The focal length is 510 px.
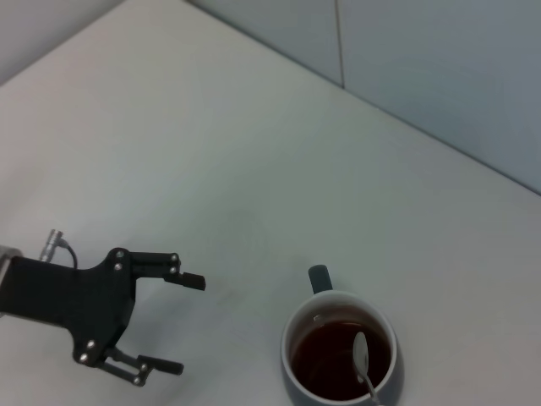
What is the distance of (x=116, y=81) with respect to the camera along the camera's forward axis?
2.223 feet

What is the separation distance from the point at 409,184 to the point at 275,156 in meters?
0.146

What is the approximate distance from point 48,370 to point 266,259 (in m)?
0.223

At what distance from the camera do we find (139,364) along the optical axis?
0.370 m

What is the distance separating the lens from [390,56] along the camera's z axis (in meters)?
0.501

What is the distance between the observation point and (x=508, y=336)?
0.421 m

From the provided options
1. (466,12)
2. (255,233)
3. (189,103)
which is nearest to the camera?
(466,12)

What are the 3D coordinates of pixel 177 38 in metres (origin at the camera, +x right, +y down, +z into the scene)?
(-0.136, -0.227, 0.706)

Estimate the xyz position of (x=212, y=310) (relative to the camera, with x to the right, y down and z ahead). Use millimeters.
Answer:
(-59, 99, 476)

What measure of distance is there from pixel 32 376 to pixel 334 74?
442mm

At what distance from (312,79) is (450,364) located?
359 millimetres

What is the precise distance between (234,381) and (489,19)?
1.154 ft

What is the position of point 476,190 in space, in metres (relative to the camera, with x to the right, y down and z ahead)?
(0.194, -0.013, 0.499)

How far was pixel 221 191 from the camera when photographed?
1.803 feet

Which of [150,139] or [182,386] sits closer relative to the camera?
[182,386]

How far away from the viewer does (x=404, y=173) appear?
0.524 metres

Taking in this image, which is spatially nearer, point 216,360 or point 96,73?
point 216,360

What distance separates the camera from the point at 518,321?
0.426 metres

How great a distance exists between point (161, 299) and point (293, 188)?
6.86 inches

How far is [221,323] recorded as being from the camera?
467 mm

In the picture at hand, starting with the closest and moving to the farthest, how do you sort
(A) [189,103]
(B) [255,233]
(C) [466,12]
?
(C) [466,12]
(B) [255,233]
(A) [189,103]

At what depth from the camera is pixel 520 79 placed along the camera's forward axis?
406 mm

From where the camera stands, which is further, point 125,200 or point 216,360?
point 125,200
